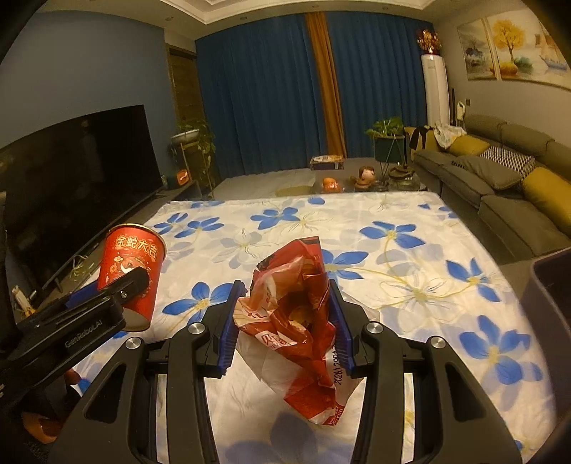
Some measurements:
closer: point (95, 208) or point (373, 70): Point (95, 208).
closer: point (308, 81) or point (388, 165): Point (388, 165).
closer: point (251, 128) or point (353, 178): Point (353, 178).
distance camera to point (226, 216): 0.50 m.
